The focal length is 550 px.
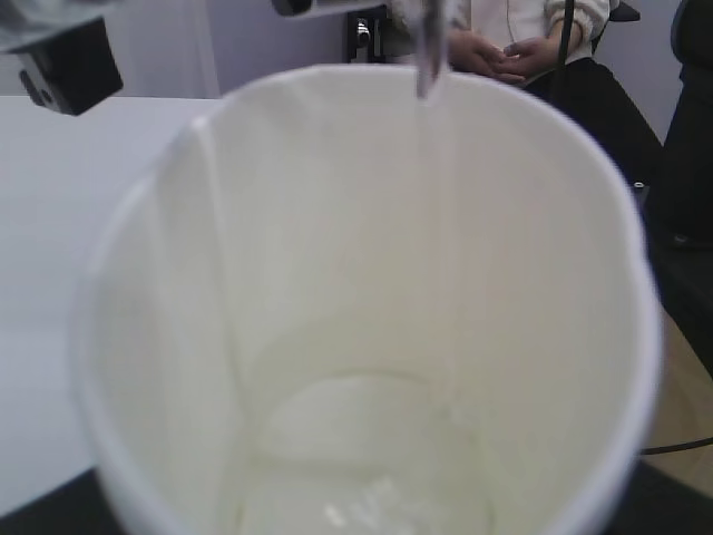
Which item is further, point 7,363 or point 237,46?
point 237,46

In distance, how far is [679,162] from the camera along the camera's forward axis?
0.378 m

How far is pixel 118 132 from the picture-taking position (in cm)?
60.0

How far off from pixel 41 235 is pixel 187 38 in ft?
2.461

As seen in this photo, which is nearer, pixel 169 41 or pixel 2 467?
pixel 2 467

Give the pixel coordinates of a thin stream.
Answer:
[428, 67]

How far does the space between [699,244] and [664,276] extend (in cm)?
4.2

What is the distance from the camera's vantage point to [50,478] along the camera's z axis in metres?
0.264

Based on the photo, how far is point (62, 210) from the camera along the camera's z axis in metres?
0.471

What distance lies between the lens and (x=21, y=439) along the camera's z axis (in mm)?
283

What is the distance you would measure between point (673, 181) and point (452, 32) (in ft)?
3.122

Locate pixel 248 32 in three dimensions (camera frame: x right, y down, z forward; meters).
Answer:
(-0.243, -0.491, 1.250)

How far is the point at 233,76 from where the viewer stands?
1.248m

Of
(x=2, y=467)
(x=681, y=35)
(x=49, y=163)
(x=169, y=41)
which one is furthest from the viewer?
(x=169, y=41)

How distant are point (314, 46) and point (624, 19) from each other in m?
0.744

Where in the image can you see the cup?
(369,311)

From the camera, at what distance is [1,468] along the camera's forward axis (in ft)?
0.878

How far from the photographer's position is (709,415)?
30.1 centimetres

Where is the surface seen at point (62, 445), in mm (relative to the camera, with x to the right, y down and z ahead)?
(-149, 100, 282)
